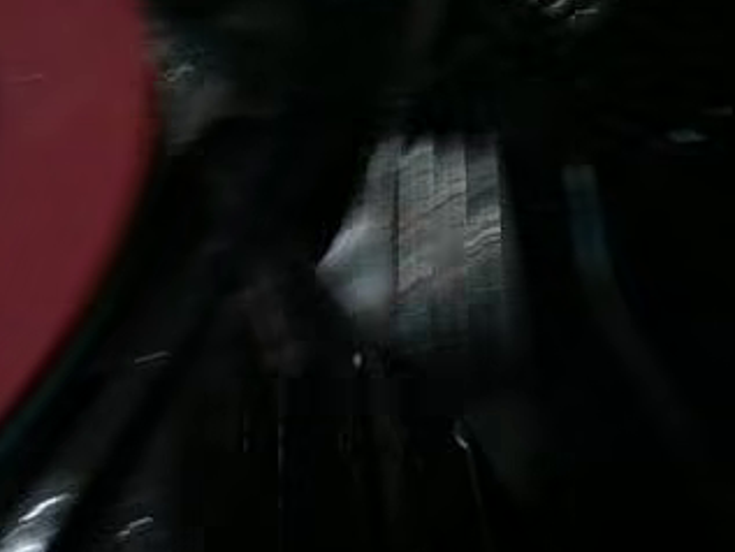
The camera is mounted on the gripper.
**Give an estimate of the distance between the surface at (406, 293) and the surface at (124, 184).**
49 mm

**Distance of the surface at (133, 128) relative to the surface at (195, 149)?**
11 mm

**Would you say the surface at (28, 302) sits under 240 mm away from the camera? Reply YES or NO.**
YES

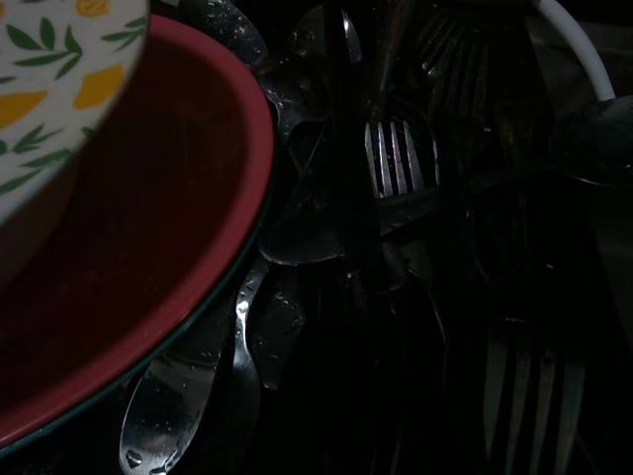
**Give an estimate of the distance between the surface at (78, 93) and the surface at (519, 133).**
174 mm

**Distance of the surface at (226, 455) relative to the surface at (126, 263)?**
66 mm

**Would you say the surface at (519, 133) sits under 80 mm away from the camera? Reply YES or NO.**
NO

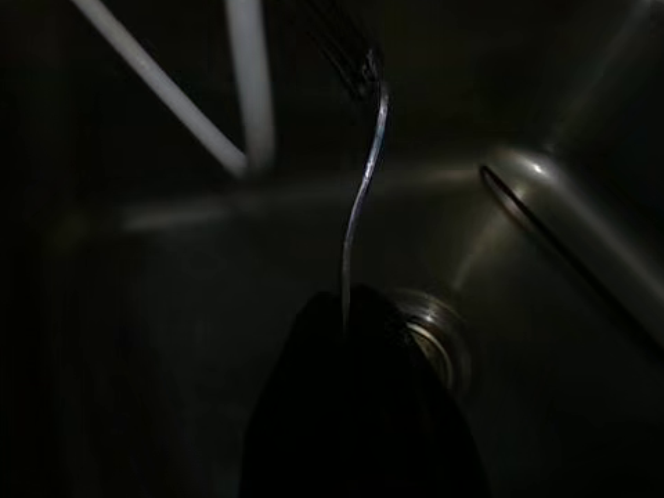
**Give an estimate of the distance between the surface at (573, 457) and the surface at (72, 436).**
308 mm

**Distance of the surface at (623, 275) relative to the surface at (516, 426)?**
176 mm

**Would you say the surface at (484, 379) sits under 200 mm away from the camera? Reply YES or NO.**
NO

